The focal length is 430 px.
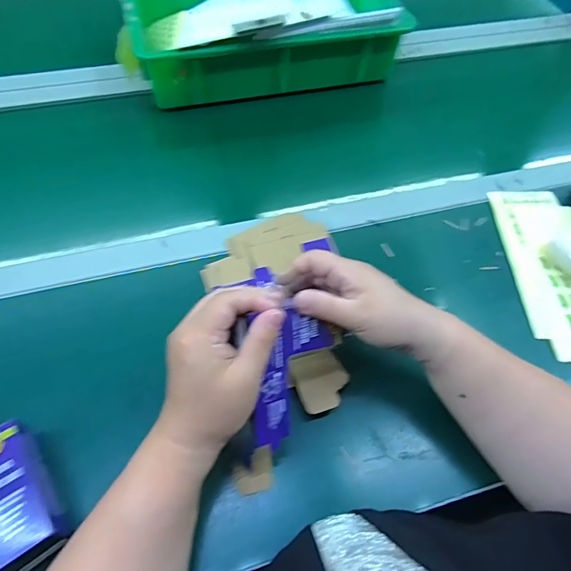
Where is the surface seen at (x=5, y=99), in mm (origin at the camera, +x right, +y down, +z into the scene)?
(-423, -281, 629)

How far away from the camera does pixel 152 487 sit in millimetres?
288

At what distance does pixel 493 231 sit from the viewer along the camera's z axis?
1.758 feet

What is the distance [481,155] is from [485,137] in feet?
0.211

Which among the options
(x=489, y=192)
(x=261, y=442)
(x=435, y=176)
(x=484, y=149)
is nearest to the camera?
(x=261, y=442)

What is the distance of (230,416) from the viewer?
306mm

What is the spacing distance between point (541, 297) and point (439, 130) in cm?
117.3

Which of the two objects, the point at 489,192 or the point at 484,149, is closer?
the point at 489,192

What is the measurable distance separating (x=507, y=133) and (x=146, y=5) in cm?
111.9

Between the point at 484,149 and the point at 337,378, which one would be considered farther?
the point at 484,149

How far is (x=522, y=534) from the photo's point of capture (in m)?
0.269

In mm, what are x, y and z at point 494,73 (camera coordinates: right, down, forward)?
(625, -632, 1257)

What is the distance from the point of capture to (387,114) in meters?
0.781

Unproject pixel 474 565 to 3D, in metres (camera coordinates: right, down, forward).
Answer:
(0.105, 0.155, 0.248)

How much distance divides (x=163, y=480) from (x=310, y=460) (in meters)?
0.145

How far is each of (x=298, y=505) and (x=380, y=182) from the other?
71.2cm

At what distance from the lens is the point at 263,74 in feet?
2.043

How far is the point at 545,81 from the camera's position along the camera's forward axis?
3.879 feet

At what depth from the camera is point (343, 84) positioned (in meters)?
0.698

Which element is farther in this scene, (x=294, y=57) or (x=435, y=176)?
(x=435, y=176)

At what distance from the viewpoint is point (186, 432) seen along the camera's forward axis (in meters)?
0.294

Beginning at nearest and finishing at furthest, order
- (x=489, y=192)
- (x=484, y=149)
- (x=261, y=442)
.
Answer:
(x=261, y=442) → (x=489, y=192) → (x=484, y=149)

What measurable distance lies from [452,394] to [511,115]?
1.241 meters
